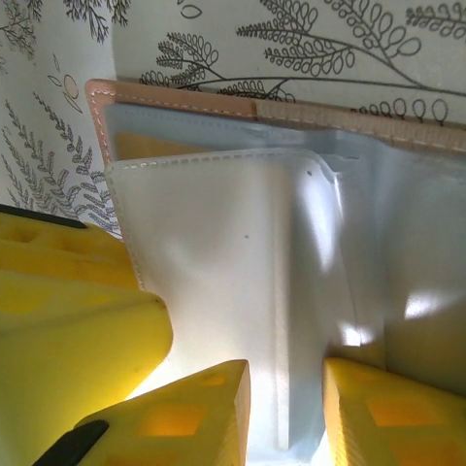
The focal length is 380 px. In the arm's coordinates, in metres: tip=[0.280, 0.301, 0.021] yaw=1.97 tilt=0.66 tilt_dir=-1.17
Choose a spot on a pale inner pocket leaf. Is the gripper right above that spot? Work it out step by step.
Pale inner pocket leaf: pixel (222, 252)
Spot straight below the gripper: (298, 366)
Error right in the image: about -0.021 m
Error up in the image: about 0.027 m
Image right, in the arm's axes = (cos(yaw), sin(yaw)) = (cos(1.97), sin(1.97)) = (-0.389, 0.921)
Image up, in the arm's axes = (-sin(yaw), cos(yaw)) = (-0.921, -0.389)
Move = error right * image right + error up * image up = -0.021 * (-0.389, 0.921) + 0.027 * (-0.921, -0.389) = (-0.017, -0.030) m
New position = tip + move = (0.280, 0.301) + (-0.017, -0.030) = (0.263, 0.271) m
Length of the move = sqrt((-0.017)^2 + (-0.030)^2) = 0.034 m
Lined up (within 0.02 m)? 0.034 >= 0.02, so no
